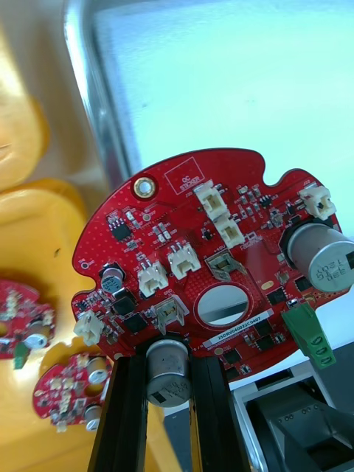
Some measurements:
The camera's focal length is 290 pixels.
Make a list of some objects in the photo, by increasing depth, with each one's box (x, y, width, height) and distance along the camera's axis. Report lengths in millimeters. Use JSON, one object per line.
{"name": "metal tray", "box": [64, 0, 290, 235], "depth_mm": 201}
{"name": "yellow plastic tray", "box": [0, 179, 181, 293], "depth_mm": 221}

